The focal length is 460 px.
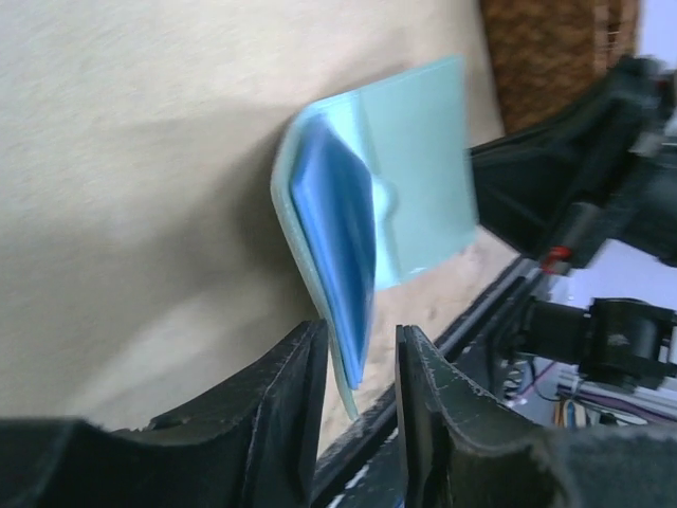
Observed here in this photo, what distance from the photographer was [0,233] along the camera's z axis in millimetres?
118

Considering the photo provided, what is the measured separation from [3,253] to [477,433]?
11.9 centimetres

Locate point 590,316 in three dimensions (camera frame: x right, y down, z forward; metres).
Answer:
(0.262, 0.066, 0.449)

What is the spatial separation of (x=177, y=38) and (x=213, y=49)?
13 millimetres

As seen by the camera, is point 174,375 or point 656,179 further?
point 656,179

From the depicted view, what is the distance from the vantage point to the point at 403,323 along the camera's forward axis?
0.295m

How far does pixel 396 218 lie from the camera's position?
22.4cm

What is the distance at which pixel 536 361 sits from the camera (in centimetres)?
52.2

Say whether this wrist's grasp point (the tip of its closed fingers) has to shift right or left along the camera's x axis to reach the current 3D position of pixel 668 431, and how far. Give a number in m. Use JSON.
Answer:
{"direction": "right", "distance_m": 0.016}

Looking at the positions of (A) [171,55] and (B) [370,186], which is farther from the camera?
(B) [370,186]

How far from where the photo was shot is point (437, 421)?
0.074 metres

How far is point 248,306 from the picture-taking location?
18.6cm

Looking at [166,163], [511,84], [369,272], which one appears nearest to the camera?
[166,163]

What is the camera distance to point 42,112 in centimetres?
12.1

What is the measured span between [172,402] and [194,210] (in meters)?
0.068

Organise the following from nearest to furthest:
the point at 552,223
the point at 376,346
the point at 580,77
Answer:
the point at 552,223 < the point at 376,346 < the point at 580,77

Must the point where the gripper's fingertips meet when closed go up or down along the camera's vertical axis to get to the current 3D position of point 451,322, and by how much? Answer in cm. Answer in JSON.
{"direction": "down", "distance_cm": 3.0}

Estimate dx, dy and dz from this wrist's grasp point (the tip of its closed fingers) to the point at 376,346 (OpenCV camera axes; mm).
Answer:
(15, 30, 123)

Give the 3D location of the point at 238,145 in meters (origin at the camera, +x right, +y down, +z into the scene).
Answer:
(-0.036, -0.039, 0.169)

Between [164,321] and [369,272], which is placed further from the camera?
[369,272]

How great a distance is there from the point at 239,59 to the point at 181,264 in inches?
2.91

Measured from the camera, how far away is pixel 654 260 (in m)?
0.642

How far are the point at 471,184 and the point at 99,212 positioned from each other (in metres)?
0.182

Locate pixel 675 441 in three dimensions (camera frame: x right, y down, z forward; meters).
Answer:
(0.024, 0.013, 0.029)

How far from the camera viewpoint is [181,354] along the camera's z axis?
0.164m

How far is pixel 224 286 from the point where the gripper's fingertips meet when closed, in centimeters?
5.7
